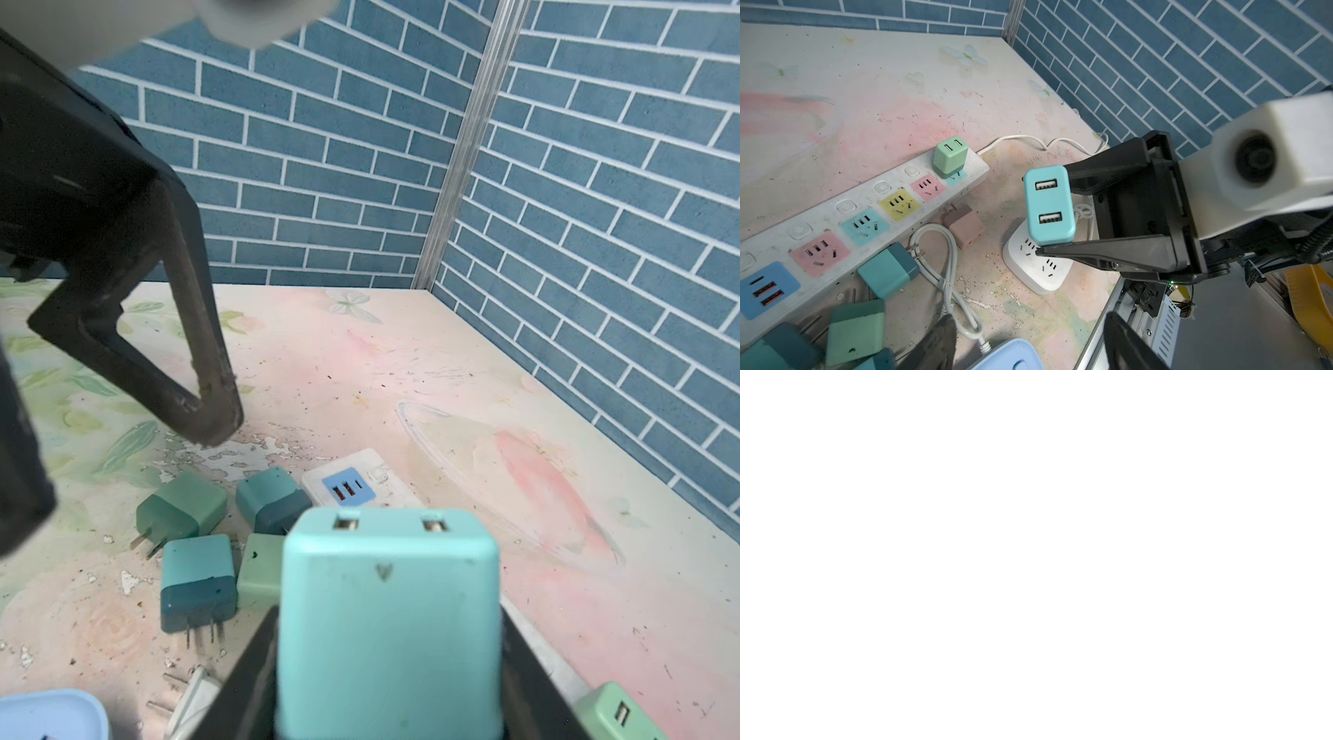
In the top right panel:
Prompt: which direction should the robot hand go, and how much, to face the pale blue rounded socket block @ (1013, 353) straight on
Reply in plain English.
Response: That's 0.015 meters to the left and 0.159 meters down.

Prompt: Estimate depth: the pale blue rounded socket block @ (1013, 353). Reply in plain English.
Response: About 0.233 meters from the camera.

